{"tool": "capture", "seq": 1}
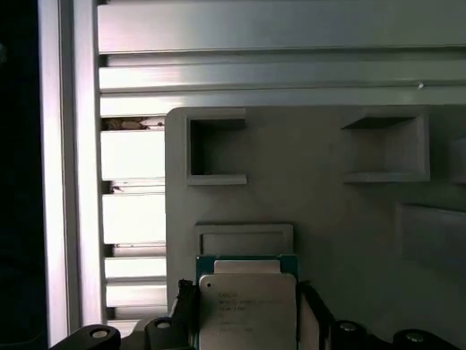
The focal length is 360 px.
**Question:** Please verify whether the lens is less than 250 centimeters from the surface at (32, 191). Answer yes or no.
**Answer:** Yes

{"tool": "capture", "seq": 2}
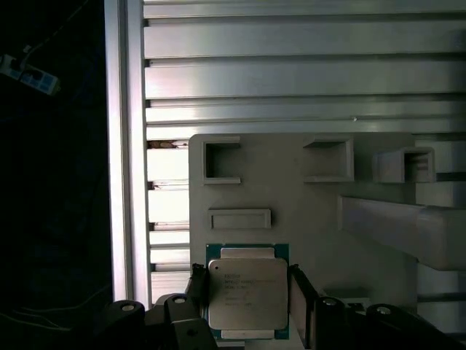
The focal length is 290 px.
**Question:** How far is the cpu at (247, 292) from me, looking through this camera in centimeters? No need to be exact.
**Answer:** 15 centimeters

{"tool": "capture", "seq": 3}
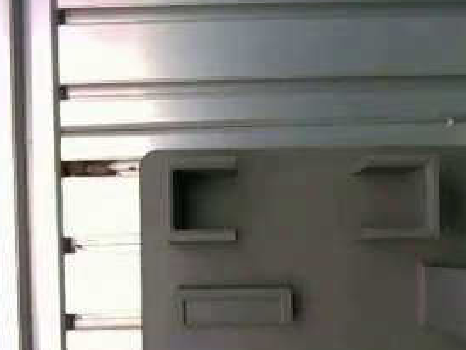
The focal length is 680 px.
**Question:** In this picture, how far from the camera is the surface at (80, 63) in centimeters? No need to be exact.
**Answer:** 36 centimeters

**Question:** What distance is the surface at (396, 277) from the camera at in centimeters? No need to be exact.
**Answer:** 34 centimeters

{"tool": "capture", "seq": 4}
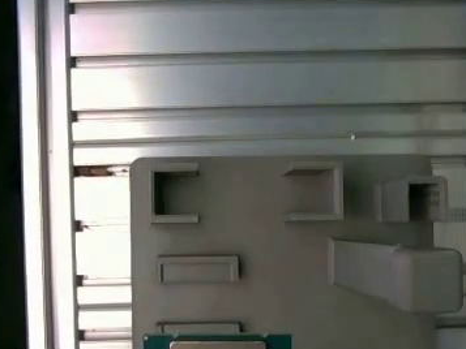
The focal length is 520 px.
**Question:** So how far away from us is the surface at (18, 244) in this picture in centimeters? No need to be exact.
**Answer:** 116 centimeters

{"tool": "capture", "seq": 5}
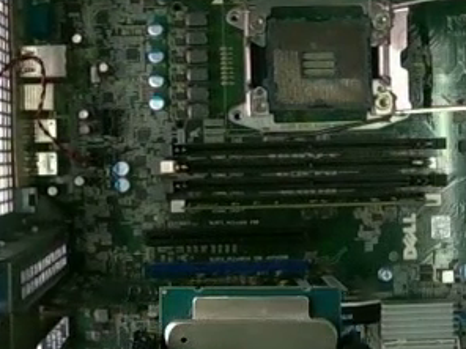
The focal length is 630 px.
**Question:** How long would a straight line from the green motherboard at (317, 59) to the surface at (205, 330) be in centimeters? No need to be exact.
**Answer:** 23 centimeters

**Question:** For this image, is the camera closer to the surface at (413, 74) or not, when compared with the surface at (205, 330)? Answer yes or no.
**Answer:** No

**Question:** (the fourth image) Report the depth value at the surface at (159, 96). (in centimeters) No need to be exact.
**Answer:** 38 centimeters

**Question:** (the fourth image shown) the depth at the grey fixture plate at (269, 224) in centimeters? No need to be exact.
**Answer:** 37 centimeters

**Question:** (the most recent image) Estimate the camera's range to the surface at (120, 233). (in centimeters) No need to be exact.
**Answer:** 36 centimeters

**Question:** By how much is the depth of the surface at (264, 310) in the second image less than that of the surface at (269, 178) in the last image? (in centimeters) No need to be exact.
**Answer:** 20 centimeters

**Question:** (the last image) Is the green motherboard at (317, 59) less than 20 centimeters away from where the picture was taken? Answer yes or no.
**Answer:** No

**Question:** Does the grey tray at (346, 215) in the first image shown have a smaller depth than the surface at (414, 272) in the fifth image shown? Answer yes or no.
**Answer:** Yes

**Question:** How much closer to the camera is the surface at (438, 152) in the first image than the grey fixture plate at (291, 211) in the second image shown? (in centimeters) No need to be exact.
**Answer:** 5 centimeters

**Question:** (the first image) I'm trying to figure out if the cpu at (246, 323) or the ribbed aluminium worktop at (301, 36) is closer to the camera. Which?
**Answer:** The cpu

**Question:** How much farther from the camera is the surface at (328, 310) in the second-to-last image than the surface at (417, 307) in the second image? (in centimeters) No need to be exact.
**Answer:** 9 centimeters

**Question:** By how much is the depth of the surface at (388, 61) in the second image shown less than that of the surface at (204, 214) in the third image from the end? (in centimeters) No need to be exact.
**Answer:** 6 centimeters

